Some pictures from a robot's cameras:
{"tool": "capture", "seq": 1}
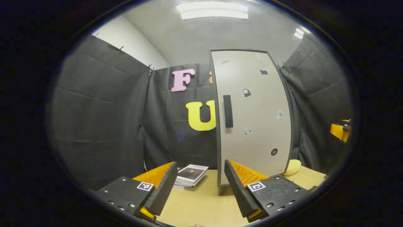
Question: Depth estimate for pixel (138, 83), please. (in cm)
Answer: 113.1 centimetres

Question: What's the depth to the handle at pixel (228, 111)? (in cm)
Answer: 44.2 centimetres

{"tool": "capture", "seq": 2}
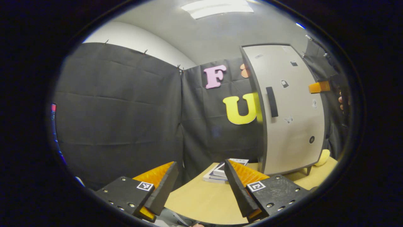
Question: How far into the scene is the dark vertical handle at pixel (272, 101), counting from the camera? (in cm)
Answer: 39.4 centimetres

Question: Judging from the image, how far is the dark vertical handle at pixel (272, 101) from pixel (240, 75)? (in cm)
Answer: 89.6 centimetres

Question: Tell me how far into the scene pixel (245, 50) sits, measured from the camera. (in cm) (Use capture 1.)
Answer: 51.3 centimetres

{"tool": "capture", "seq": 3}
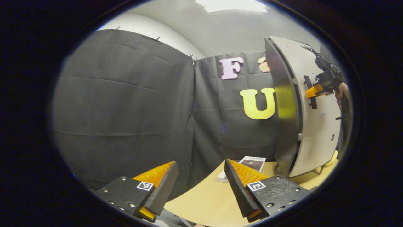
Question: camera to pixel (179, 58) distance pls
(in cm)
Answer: 120.0 centimetres

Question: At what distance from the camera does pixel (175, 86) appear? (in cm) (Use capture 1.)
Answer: 125.3 centimetres

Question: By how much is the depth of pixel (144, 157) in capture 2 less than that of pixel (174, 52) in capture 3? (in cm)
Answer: 35.3 centimetres

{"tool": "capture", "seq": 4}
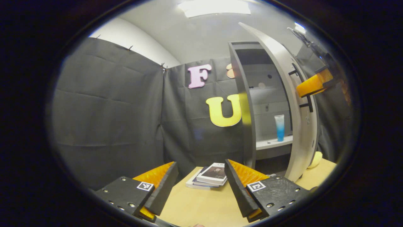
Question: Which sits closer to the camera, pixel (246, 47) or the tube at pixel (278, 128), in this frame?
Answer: the tube at pixel (278, 128)

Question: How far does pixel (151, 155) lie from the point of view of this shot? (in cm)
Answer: 88.1 centimetres

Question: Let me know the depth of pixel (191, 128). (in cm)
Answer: 106.7 centimetres

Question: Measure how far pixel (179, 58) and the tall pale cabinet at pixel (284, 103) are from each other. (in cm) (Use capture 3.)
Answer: 137.8 centimetres

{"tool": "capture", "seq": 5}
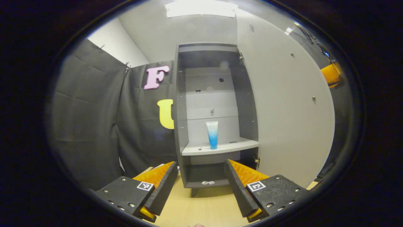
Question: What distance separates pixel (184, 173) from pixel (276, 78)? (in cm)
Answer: 59.4 centimetres

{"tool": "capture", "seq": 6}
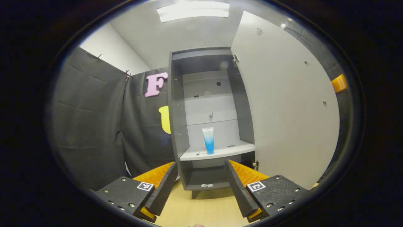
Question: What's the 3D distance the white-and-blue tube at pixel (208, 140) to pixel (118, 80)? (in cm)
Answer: 156.1 centimetres

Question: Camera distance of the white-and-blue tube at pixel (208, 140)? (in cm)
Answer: 46.6 centimetres

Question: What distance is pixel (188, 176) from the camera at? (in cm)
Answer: 49.6 centimetres

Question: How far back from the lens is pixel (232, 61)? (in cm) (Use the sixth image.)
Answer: 59.6 centimetres

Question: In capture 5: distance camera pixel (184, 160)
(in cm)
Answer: 45.1 centimetres

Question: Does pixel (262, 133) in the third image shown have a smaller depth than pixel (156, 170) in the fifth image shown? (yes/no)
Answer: no

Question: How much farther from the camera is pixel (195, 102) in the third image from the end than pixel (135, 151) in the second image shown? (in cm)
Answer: 40.7 centimetres

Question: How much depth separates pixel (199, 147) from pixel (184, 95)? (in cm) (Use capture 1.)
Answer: 20.2 centimetres

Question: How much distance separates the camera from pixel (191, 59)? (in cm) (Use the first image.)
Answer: 289.6 centimetres

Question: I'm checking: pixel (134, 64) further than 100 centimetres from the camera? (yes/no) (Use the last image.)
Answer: yes

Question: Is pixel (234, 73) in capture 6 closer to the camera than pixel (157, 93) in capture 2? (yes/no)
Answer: yes

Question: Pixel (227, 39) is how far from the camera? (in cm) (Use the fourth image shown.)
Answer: 191.7 centimetres

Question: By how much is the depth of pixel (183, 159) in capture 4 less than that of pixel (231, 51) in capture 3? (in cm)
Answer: 148.4 centimetres

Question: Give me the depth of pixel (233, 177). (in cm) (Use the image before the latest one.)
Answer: 9.6 centimetres

